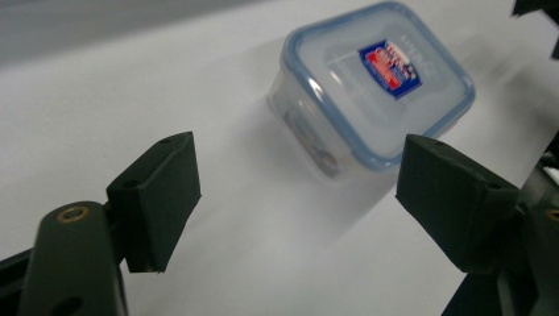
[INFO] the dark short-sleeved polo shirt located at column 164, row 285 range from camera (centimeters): no dark short-sleeved polo shirt in this image
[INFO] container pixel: column 375, row 86
